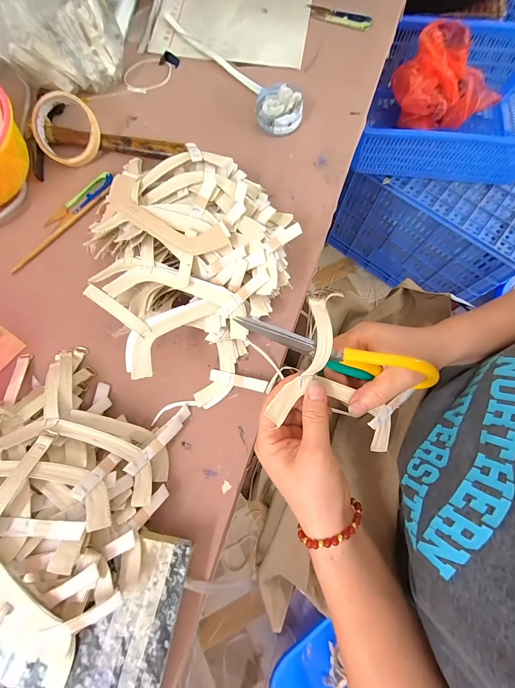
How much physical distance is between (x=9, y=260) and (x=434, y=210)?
96.8 centimetres

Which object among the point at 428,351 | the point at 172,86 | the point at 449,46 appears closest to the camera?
the point at 428,351

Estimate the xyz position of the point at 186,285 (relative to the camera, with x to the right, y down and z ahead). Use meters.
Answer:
(-0.078, -0.064, 0.320)

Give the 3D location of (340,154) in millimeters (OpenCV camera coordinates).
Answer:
(129, -294, 453)

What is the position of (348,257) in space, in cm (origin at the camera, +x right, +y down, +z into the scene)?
(36.7, -35.3, 119.3)

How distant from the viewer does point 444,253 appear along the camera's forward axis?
0.892m

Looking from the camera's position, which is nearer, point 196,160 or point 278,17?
point 196,160

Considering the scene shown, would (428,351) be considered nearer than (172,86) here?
Yes

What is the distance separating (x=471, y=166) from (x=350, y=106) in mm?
502

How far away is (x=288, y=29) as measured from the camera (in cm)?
51.5

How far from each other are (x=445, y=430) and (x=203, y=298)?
0.273 m

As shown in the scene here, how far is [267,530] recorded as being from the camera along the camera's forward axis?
1.359 ft

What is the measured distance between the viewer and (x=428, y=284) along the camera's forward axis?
3.378ft

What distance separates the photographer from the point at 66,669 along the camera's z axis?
0.868 ft

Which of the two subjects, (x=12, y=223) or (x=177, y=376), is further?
(x=12, y=223)

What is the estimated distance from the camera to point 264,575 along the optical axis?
373 mm

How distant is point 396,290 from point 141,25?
62.2 centimetres

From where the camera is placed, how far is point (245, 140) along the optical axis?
45.3 cm

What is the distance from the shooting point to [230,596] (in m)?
0.931

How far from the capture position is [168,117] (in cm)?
45.6

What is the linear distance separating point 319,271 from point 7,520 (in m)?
1.125

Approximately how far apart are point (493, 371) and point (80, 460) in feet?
1.272

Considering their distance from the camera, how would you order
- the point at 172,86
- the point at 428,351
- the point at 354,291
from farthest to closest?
the point at 354,291 > the point at 172,86 > the point at 428,351
